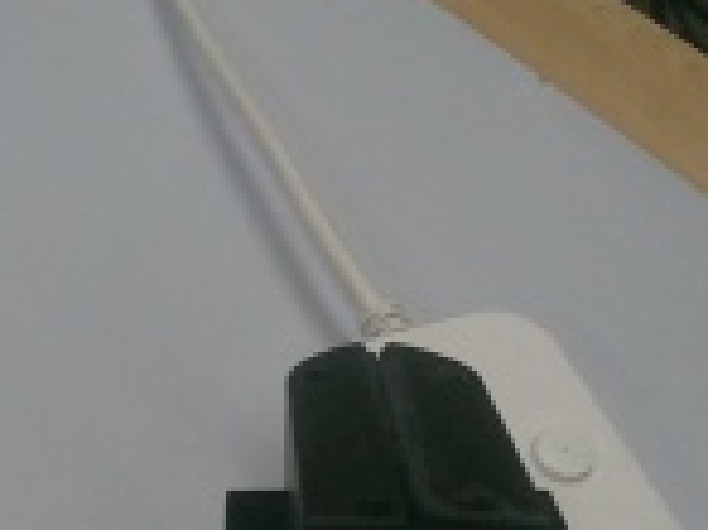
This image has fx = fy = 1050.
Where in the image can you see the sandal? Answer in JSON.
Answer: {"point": null}
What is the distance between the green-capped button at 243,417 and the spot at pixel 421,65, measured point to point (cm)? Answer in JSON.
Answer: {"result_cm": null}
